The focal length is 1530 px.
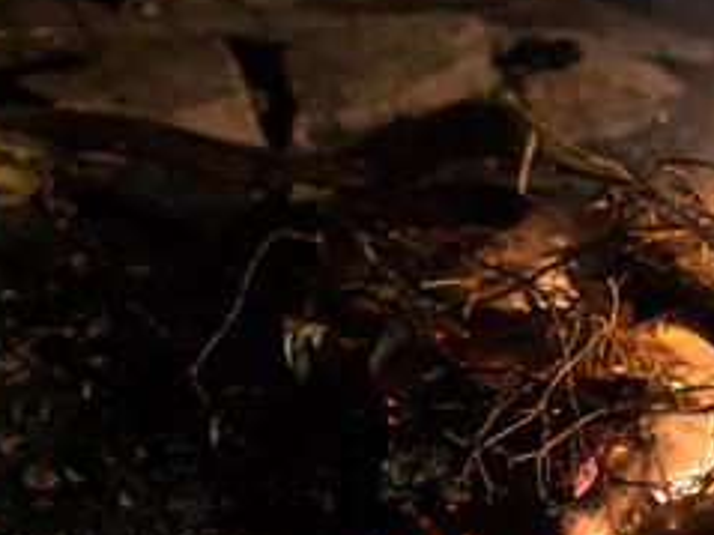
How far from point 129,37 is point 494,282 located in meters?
2.91

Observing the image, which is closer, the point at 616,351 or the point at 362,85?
the point at 616,351

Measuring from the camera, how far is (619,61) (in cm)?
623

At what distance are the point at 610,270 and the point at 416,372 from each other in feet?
1.88

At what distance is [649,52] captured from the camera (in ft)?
21.7

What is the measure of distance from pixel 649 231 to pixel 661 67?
8.90ft

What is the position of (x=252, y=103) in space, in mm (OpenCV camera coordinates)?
(-397, -635, 6043)

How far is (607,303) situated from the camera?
151 inches

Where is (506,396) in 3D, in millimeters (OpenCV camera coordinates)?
(361, 312, 3696)

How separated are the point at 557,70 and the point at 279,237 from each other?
1.85 meters

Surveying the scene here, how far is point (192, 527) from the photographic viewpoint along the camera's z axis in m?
3.92

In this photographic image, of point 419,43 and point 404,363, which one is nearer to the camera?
point 404,363

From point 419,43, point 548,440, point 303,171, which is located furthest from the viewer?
point 419,43

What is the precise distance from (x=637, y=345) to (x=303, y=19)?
11.0ft

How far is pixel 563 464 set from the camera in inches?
145

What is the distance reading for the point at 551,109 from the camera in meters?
5.98

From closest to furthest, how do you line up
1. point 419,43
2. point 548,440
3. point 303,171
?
point 548,440
point 303,171
point 419,43

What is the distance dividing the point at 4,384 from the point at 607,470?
177cm

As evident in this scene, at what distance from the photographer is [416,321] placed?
4061 millimetres

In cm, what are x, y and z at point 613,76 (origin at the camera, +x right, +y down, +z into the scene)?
(104, -78, 614)

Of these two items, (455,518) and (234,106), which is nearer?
(455,518)

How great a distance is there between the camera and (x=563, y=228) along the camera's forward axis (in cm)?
465

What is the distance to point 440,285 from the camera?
13.5 ft
